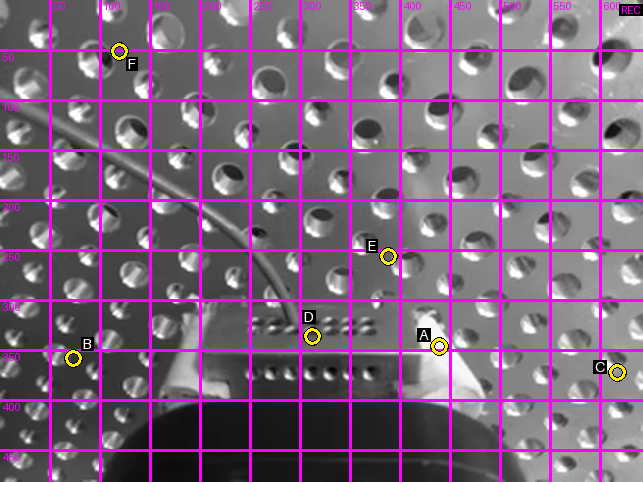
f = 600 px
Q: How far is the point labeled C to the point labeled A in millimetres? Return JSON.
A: {"answer_mm": 98}
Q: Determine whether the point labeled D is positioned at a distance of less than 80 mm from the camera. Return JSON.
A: {"answer": false}
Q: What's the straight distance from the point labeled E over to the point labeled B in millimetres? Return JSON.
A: {"answer_mm": 111}
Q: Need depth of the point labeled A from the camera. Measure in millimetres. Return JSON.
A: {"answer_mm": 121}
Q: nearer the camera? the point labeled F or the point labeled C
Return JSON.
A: {"answer": "point labeled F"}
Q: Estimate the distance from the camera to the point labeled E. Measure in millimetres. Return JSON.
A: {"answer_mm": 175}
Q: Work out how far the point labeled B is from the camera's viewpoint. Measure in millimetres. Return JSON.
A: {"answer_mm": 200}
